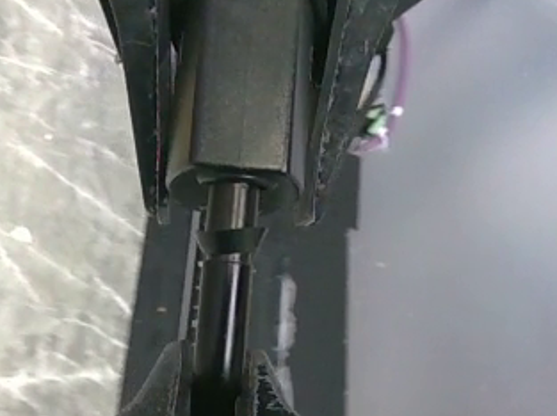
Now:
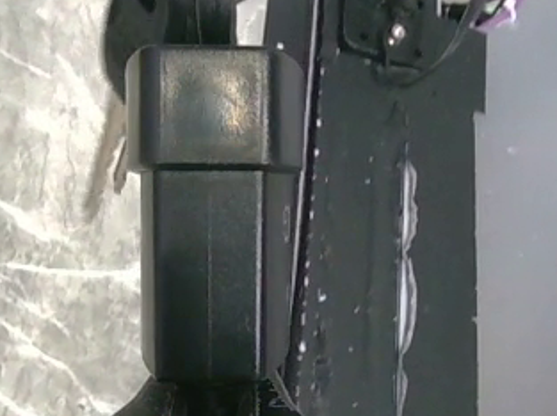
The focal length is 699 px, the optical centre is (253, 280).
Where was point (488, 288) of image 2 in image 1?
[357, 393]
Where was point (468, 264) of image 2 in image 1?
[340, 370]
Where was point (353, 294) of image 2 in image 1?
hidden
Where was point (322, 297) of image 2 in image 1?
hidden
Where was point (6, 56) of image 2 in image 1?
out of view
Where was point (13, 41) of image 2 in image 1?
out of view
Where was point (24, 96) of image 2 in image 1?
out of view
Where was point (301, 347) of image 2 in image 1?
out of view
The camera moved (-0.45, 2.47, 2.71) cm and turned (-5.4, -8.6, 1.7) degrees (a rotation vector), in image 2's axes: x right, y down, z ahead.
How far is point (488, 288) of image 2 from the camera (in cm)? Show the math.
In image 1: (357, 393)
Lens distortion: small
Corrected for the turn = (357, 393) rotated by (5.4, 8.6, -1.7) degrees = (468, 324)
Parallax in y = 324 - 288 = 36 px
Pixels from centre = 324 - 280 = 44 px
Depth = (focal length * move down - pixels from centre * move ahead) / parallax = (699 * 2.47 - 44 * 2.71) / 36 = (1726.53 - 119.24) / 36 = 1607.29 / 36 = 44.6 cm
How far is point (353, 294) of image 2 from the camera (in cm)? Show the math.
In image 1: hidden, so can't triangulate
Estimated depth: about 41.0 cm
